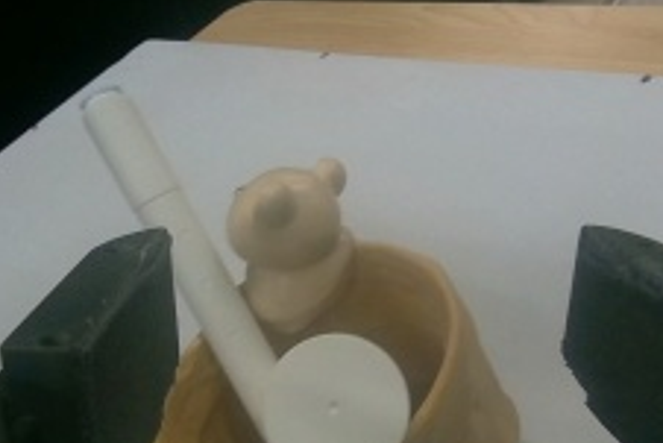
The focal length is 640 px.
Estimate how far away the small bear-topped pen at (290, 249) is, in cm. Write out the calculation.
True size ~ 2.8 cm
Endpoints: (238, 256), (352, 242)
Size in pixels = sqrt((352 - 238)**2 + (256 - 242)**2) = 115 px
Depth = focal length * true size / size in pixels = 640 * 2.8 / 115 = 15.6 cm
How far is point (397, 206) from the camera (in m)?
0.29
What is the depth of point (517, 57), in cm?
37.8
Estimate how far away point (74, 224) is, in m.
0.36
